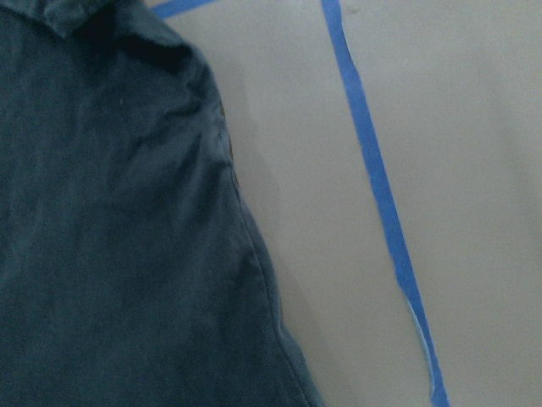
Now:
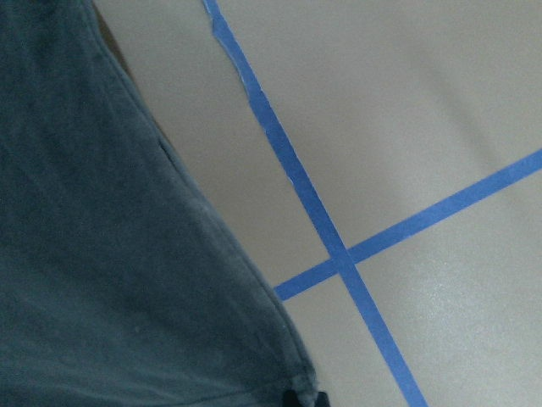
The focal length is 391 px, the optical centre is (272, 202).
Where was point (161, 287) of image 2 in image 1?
out of view
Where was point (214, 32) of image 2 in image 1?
[429, 396]
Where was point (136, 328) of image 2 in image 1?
out of view
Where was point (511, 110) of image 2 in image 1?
out of view
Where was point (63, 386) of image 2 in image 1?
out of view
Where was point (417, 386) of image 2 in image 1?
out of view
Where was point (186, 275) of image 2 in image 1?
out of view
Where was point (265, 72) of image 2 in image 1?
out of view
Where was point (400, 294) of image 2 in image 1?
out of view
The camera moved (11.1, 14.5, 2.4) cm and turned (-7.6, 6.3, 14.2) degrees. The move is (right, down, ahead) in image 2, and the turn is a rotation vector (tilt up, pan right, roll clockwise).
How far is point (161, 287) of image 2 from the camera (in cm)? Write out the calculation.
Same point in image 1: out of view, so can't triangulate
Depth by eye ≈ 20.6 cm
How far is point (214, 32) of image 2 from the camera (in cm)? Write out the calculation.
Same point in image 1: (429, 396)
Lens distortion: small
Corrected for the turn = (429, 396) rotated by (7.6, -6.3, -14.2) degrees = (408, 294)
Disparity in y = 294 − 32 = 262 px
Pixels from centre = 294 − 202 = 92 px
Depth = (focal length × move down − pixels from centre × move ahead) ÷ disparity = (391 × 14.5 − 92 × 2.4) ÷ 262 = (5669.5 − 220.8) ÷ 262 = 5448.7 ÷ 262 = 20.8 cm
